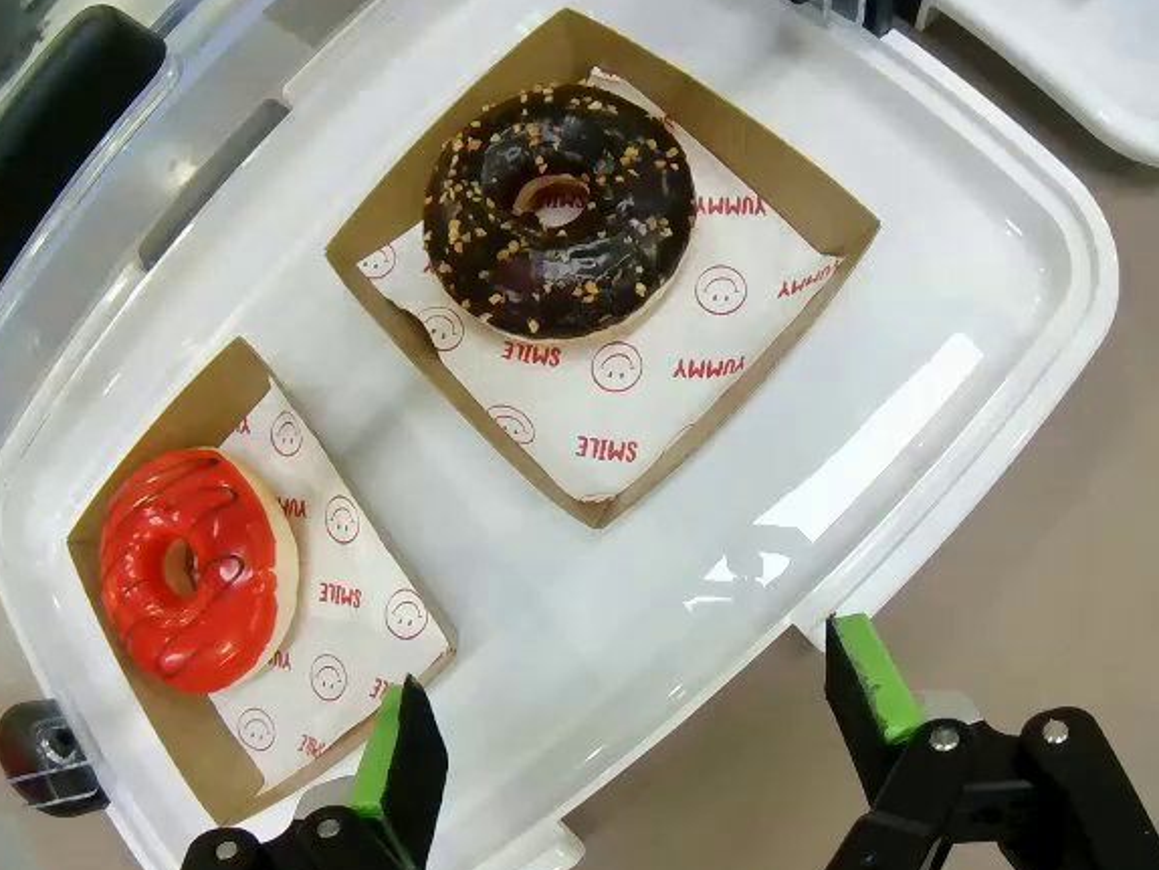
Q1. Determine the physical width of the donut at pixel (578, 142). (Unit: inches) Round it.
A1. 3 inches

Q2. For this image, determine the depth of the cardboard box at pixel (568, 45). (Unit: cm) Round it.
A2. 24 centimeters

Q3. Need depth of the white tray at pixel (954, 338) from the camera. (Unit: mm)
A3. 219 millimeters

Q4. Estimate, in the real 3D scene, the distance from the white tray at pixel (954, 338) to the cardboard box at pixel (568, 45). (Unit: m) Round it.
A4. 0.17 meters

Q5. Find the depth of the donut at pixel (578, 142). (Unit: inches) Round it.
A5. 9 inches

